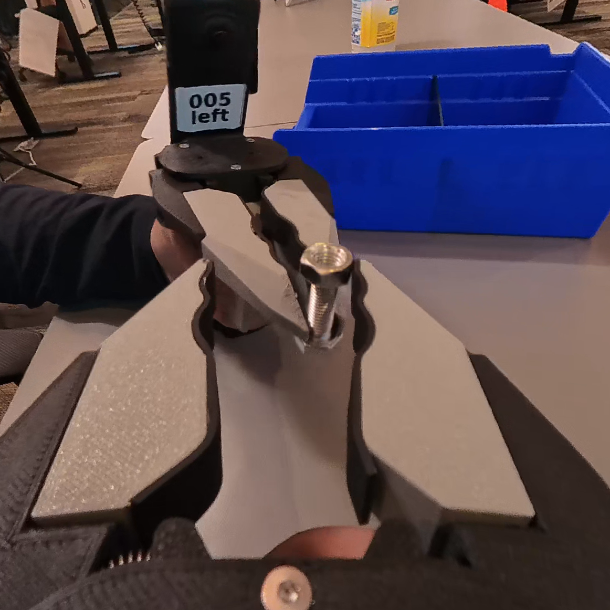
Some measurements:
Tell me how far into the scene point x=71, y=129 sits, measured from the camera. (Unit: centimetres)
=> 271.2
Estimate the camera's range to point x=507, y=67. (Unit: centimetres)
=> 46.4
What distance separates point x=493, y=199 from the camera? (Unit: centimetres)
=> 35.8
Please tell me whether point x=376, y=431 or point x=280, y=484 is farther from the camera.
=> point x=280, y=484
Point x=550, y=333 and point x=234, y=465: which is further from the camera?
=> point x=550, y=333
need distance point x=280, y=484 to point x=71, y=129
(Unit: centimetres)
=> 317.6
